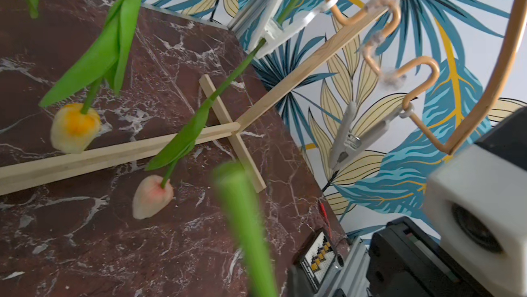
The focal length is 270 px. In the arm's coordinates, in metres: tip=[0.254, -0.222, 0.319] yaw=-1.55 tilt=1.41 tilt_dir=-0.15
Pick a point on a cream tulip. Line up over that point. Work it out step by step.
Cream tulip: at (74, 126)
Spot straight below the gripper: (277, 281)
Error right in the image ~ -0.086 m
Error up in the image ~ 0.141 m
Image right, in the arm's axes = (cos(yaw), sin(yaw)) = (cos(-1.55), sin(-1.55)) = (0.021, -1.000)
Image up, in the arm's axes = (-sin(yaw), cos(yaw)) = (1.000, 0.021)
Move = error right * image right + error up * image up = -0.086 * (0.021, -1.000) + 0.141 * (1.000, 0.021) = (0.139, 0.089) m
Target = tip + move = (0.254, -0.222) + (0.139, 0.089) = (0.393, -0.133) m
Distance to move = sqrt(0.139**2 + 0.089**2) = 0.165 m
Lined up before the move (within 0.02 m)? 0.165 >= 0.02, so no
